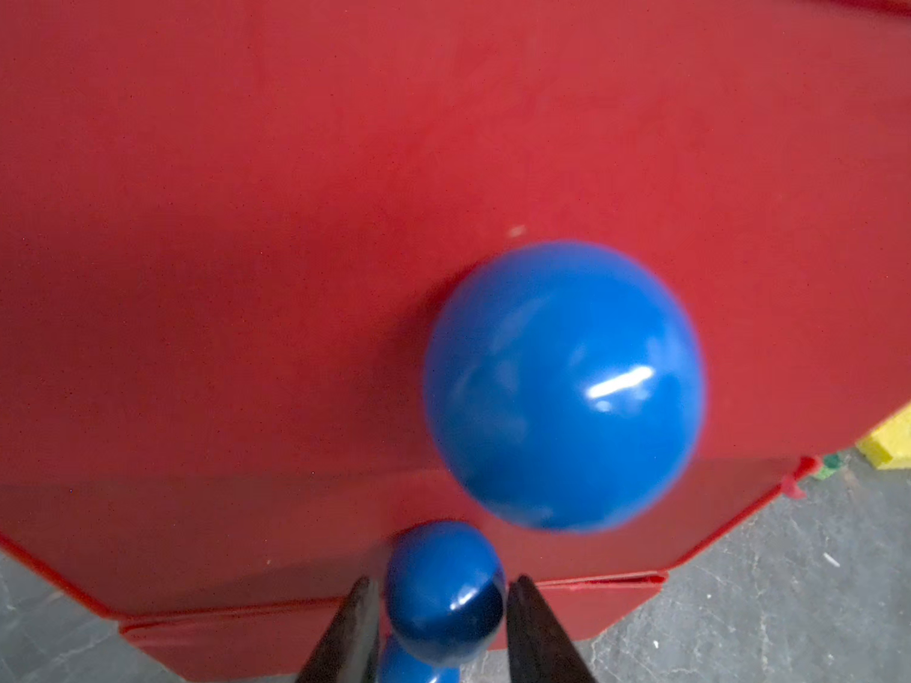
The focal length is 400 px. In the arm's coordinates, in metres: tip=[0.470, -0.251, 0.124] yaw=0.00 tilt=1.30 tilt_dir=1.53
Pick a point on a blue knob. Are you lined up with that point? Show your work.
Blue knob: pixel (447, 577)
Where the gripper would land if it went straight down: (441, 591)
Gap right in the picture ≈ 0.000 m
Gap up in the picture ≈ 0.000 m
Picture right, in the arm's axes = (cos(yaw), sin(yaw)) = (cos(0.00), sin(0.00)) = (1.000, 0.000)
Picture up, in the arm's axes = (-sin(yaw), cos(yaw)) = (0.000, 1.000)
Move = gap right × picture right + gap up × picture up = 0.000 × (1.000, 0.000) + 0.000 × (0.000, 1.000) = (0.000, 0.000) m
Target = tip + move = (0.470, -0.251) + (0.000, 0.000) = (0.470, -0.251) m
Length of the move = √(0.000² + 0.000²) = 0.000 m
Lined up (within 0.02 m)? 0.000 < 0.02, so yes
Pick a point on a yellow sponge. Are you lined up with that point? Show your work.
Yellow sponge: pixel (896, 444)
Where the gripper would land if it went straight down: (441, 591)
Gap right in the picture ≈ 0.368 m
Gap up in the picture ≈ 0.152 m
Picture right, in the arm's axes = (cos(yaw), sin(yaw)) = (cos(0.00), sin(0.00)) = (1.000, 0.000)
Picture up, in the arm's axes = (-sin(yaw), cos(yaw)) = (0.000, 1.000)
Move = gap right × picture right + gap up × picture up = 0.368 × (1.000, 0.000) + 0.152 × (0.000, 1.000) = (0.368, 0.152) m
Target = tip + move = (0.470, -0.251) + (0.368, 0.152) = (0.838, -0.099) m
Length of the move = √(0.368² + 0.152²) = 0.398 m
Lined up (within 0.02 m)? 0.398 ≥ 0.02, so no
